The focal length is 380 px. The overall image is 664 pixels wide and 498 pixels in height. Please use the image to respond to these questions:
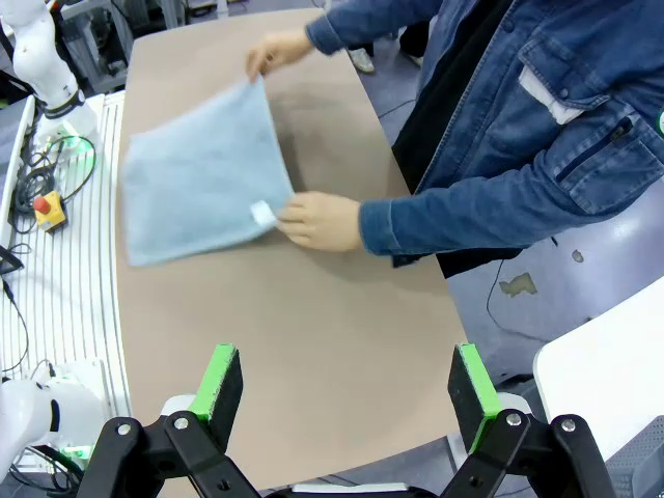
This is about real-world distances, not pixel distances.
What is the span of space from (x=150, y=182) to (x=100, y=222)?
24.8 centimetres

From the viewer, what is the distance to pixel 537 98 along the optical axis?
38.6 cm

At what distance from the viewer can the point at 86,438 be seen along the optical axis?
57.5 cm

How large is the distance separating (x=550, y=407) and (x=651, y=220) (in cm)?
232.1

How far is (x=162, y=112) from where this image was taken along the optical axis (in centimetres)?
78.5

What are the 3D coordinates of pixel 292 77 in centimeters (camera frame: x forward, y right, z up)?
(85.7, -10.3, 44.7)

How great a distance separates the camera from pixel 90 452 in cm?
58.2

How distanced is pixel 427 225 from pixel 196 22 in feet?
8.202

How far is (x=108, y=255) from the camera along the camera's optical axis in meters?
0.782

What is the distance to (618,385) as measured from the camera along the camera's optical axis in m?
0.632

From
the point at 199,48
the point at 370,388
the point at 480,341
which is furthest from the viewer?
the point at 480,341

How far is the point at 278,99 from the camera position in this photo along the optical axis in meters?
0.824

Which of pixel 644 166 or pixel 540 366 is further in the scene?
pixel 540 366

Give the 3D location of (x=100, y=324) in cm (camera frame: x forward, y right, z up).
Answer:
(71.9, -52.0, -14.8)

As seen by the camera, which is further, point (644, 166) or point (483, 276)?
point (483, 276)

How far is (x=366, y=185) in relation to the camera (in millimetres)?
749

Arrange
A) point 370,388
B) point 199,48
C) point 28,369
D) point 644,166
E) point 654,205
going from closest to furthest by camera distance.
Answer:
point 644,166 < point 370,388 < point 28,369 < point 199,48 < point 654,205

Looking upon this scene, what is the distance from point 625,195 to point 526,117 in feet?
0.522

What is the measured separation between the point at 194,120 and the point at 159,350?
475 mm

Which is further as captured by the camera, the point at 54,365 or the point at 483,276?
the point at 483,276

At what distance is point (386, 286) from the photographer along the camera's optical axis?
26.33 inches

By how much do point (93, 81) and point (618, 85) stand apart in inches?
90.13

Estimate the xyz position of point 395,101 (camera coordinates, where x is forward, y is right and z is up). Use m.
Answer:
(2.084, 0.367, 0.928)
